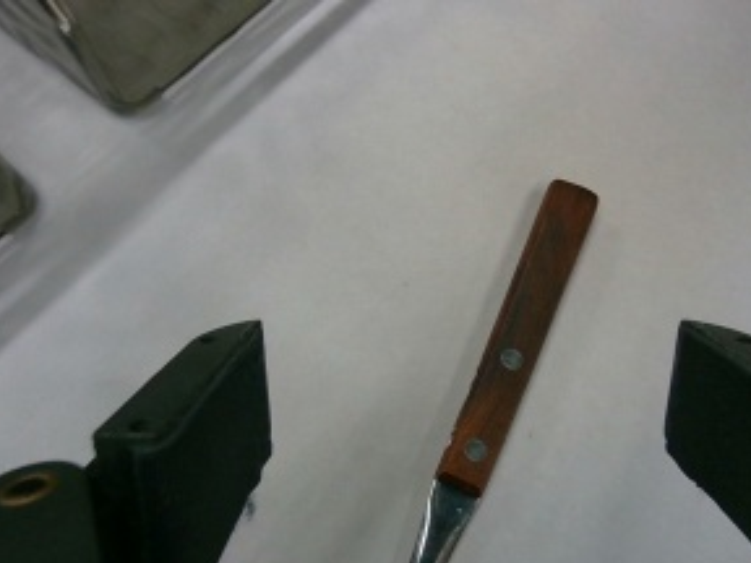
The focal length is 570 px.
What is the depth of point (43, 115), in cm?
17.6
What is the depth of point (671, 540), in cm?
15.3
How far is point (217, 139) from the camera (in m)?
0.179
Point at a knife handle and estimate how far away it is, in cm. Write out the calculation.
Position in the image: (567, 212)
Opposite edges: (492, 327), (541, 346)
Apparent size = √((541 − 492)² + (346 − 327)²) = 53 px
Physical size ≈ 1.5 cm
Depth = focal length × physical size / apparent size = 570 × 1.5 / 53 = 16.1 cm
